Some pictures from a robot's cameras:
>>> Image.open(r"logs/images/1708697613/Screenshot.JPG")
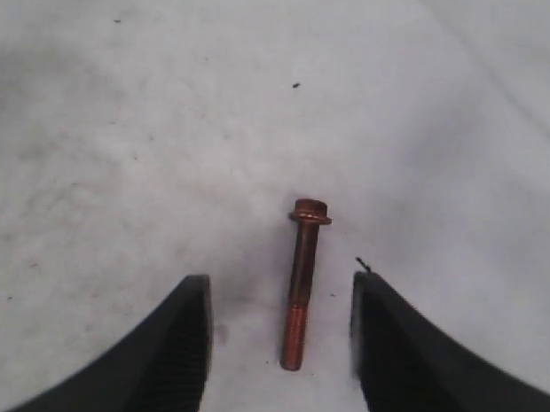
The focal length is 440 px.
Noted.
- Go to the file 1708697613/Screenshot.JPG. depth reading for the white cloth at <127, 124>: 0.211 meters.
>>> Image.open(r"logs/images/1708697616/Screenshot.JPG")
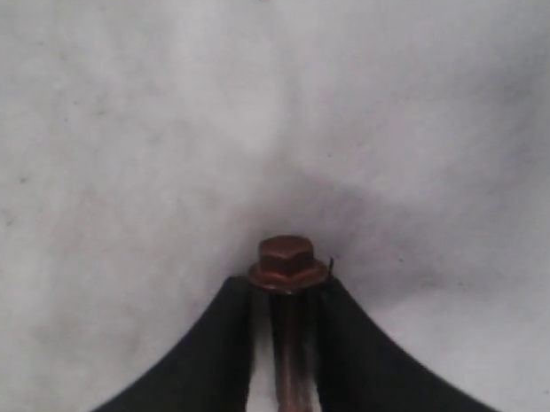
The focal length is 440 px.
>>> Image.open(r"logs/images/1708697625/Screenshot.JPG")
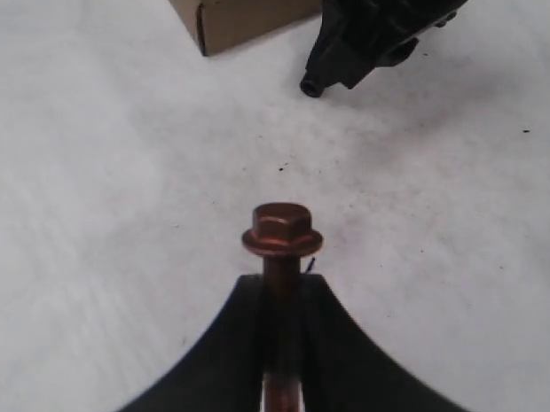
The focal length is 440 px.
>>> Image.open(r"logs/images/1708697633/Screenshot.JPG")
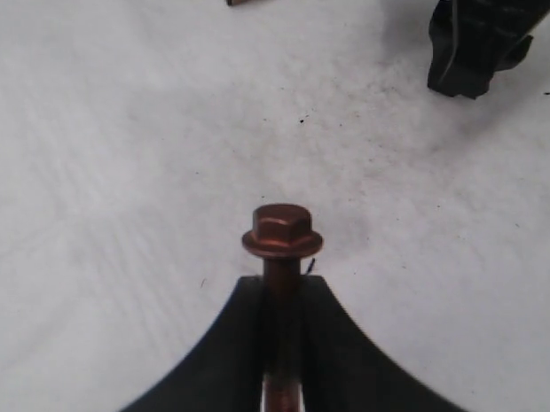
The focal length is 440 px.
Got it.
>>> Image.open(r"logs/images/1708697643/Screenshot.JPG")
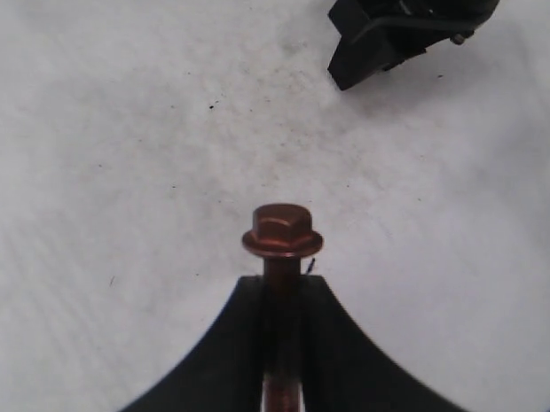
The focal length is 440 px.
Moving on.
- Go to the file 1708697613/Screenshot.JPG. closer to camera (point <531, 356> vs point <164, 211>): Point <164, 211>.
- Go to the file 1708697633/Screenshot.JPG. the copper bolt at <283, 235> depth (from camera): 0.103 meters.
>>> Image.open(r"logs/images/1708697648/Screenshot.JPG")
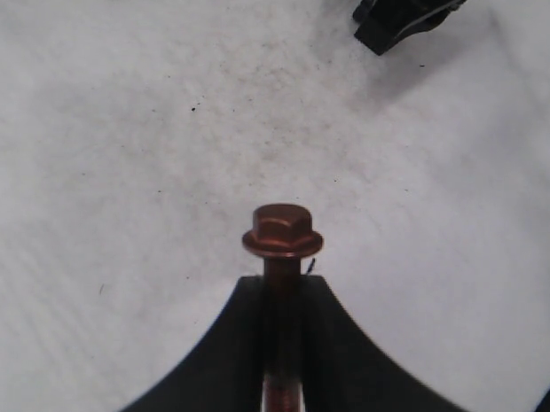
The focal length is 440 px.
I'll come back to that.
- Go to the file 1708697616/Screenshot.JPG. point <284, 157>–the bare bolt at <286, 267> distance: 0.031 meters.
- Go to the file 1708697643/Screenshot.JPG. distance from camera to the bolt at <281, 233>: 0.103 meters.
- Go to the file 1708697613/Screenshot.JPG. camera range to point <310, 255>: 0.208 meters.
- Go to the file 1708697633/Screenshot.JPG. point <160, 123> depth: 0.287 meters.
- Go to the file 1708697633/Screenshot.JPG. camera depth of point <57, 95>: 0.286 meters.
